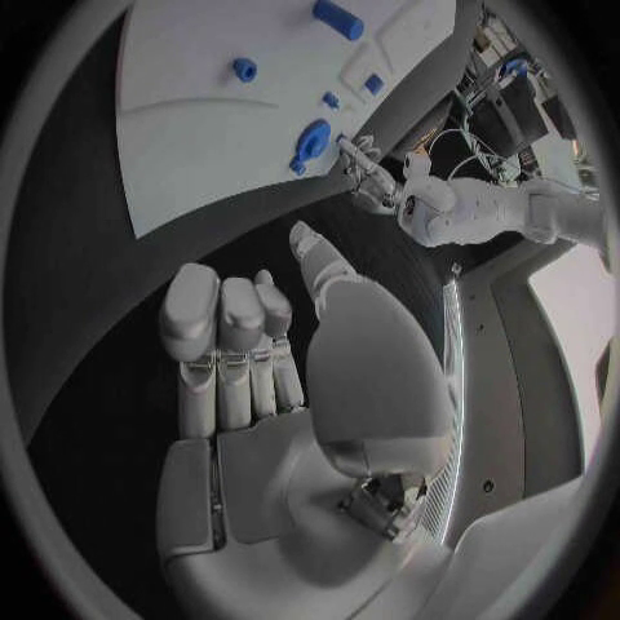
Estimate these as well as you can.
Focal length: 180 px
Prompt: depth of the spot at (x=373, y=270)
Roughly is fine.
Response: 1.2 m

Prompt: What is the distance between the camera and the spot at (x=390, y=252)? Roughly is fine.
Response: 1.5 m

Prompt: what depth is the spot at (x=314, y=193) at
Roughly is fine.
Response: 0.4 m

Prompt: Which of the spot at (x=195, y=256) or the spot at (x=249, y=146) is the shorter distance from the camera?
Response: The spot at (x=249, y=146)

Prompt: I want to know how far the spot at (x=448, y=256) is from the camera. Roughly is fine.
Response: 2.2 m

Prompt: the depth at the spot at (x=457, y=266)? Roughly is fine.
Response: 2.2 m

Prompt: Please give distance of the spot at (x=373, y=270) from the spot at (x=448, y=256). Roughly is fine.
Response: 2.1 m

